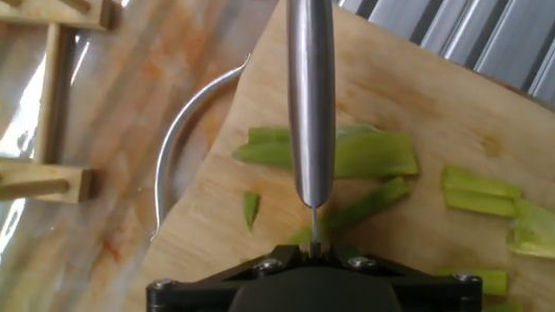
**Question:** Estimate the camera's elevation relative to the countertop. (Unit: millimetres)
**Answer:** 310

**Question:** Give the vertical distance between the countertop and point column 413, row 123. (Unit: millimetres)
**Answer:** 20

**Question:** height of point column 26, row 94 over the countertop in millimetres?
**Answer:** 0

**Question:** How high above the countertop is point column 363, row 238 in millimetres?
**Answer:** 18

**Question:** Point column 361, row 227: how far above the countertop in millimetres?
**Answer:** 18

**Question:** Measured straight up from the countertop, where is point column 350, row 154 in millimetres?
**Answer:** 24

